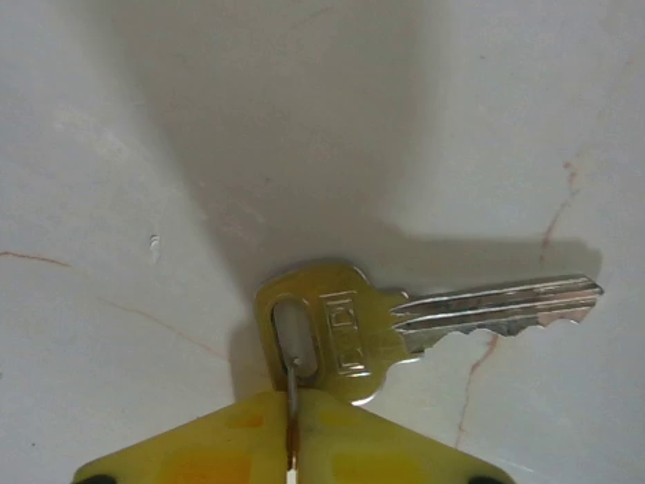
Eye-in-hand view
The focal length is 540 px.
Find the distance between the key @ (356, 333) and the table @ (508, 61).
4.8 cm.
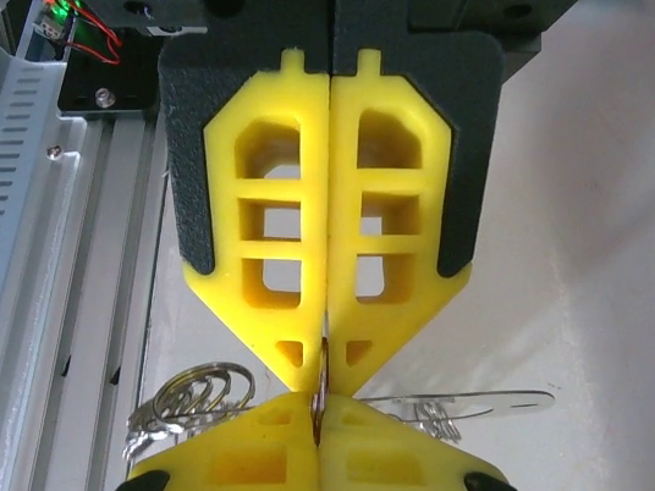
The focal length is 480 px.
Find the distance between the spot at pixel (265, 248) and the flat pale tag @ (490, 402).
21.9 cm.
